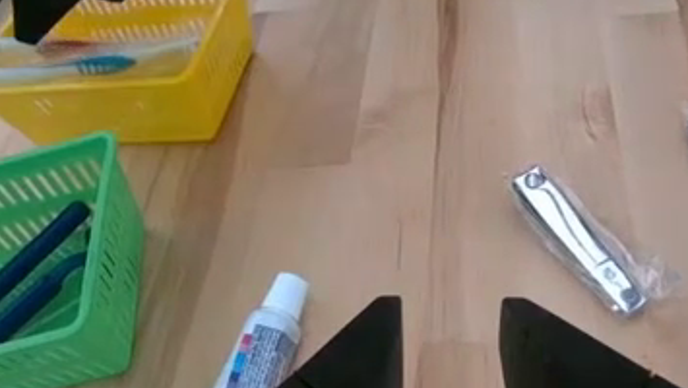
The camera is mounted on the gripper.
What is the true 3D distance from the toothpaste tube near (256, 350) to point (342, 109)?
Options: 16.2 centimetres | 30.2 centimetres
16.2 centimetres
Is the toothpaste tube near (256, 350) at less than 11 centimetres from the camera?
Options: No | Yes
No
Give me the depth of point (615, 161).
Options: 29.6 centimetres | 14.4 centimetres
29.6 centimetres
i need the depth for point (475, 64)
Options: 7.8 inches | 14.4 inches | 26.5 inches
14.4 inches
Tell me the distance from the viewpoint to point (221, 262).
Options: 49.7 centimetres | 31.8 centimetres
31.8 centimetres
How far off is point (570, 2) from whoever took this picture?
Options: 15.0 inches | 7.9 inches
15.0 inches
